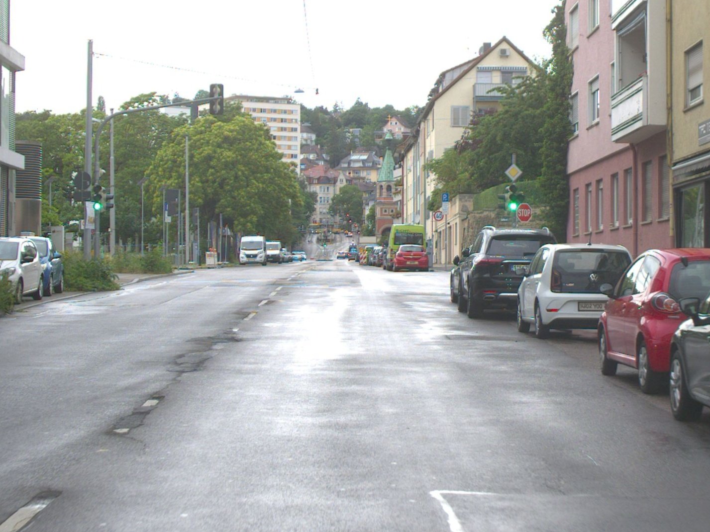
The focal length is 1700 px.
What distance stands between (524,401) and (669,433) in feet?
7.58

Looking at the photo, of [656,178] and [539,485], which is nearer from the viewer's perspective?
[539,485]

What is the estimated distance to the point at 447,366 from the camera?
67.6 feet

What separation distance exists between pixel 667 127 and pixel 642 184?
7.10m

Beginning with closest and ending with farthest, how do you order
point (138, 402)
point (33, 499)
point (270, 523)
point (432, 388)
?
point (270, 523)
point (33, 499)
point (138, 402)
point (432, 388)

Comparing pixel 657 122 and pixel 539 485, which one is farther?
pixel 657 122

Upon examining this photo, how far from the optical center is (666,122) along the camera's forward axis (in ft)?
127

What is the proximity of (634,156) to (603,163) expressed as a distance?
5.20 meters

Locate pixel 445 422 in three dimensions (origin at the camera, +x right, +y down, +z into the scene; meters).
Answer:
(0.76, 1.32, 14.44)

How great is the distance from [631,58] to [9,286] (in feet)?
59.7

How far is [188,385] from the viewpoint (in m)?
17.6

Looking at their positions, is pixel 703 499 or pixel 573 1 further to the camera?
pixel 573 1

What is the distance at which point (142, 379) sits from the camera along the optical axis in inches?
723

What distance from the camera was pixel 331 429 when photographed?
44.9 ft

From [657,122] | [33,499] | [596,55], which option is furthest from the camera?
[596,55]

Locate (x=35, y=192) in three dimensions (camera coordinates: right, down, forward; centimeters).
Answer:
(-1354, -311, 7228)

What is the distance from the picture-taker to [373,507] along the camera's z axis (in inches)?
385

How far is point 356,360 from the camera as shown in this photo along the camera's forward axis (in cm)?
2111

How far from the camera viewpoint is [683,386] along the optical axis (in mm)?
14708

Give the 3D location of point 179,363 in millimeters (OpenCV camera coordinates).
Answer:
(-2106, 1161, 20460)

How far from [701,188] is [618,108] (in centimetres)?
1245

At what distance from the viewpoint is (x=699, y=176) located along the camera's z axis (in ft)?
120

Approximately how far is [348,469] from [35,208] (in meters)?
62.2
